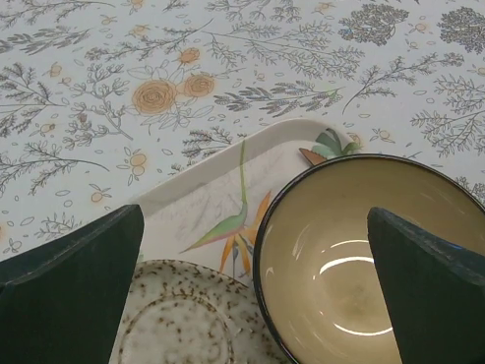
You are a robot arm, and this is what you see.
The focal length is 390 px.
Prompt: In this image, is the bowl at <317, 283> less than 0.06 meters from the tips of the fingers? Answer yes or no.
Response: no

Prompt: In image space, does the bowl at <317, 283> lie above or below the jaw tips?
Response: below

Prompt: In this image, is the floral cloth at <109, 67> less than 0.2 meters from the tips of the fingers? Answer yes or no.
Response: no

